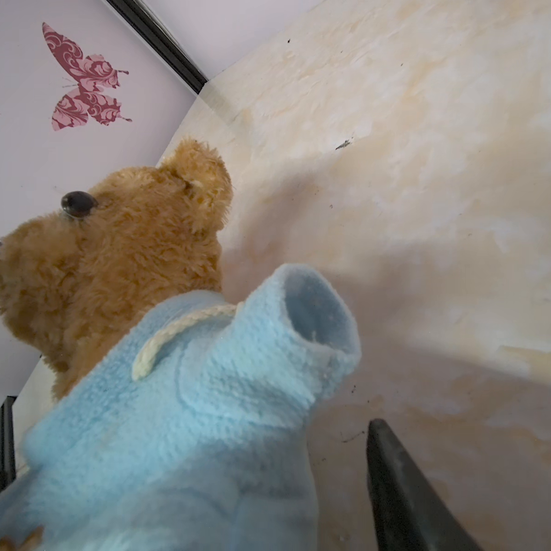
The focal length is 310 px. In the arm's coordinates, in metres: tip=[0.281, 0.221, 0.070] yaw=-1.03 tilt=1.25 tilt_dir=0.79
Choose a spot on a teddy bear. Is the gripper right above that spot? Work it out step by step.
Teddy bear: at (167, 458)
Going straight down, the gripper lands at: (383, 464)
Gap right in the image ≈ -0.019 m
Gap up in the image ≈ -0.008 m
Image right, in the arm's axes = (cos(yaw), sin(yaw)) = (cos(-1.03), sin(-1.03)) = (0.515, -0.857)
Image up, in the arm's axes = (-sin(yaw), cos(yaw)) = (0.857, 0.515)
Move = gap right × image right + gap up × image up = -0.019 × (0.515, -0.857) + (-0.008) × (0.857, 0.515) = (-0.017, 0.012) m
Goal = tip + move = (0.281, 0.221) + (-0.017, 0.012) = (0.264, 0.233) m
Distance to move = √((-0.017)² + 0.012²) = 0.021 m
Lined up (within 0.02 m)? 0.021 ≥ 0.02, so no
